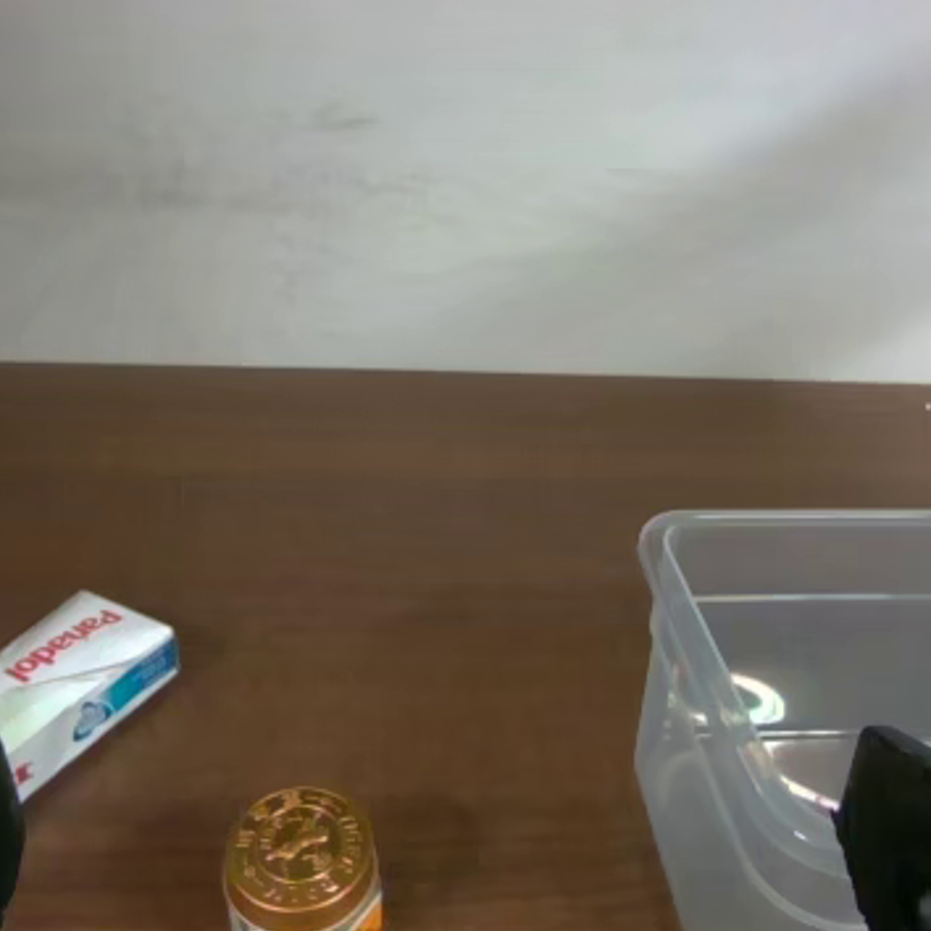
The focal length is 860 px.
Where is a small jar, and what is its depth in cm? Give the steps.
Location: (306, 895)
Opposite edges: (224, 866), (377, 866)
Size in the image = 377 - 224 = 153 px
Real size: about 4.0 cm
Depth = focal length * real size / size in the image = 860 * 4.0 / 153 = 22.5 cm
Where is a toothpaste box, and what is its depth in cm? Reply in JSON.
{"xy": [82, 669], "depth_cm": 31.2}
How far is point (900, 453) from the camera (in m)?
0.560
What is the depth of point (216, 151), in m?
0.571
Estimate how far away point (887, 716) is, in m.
0.330
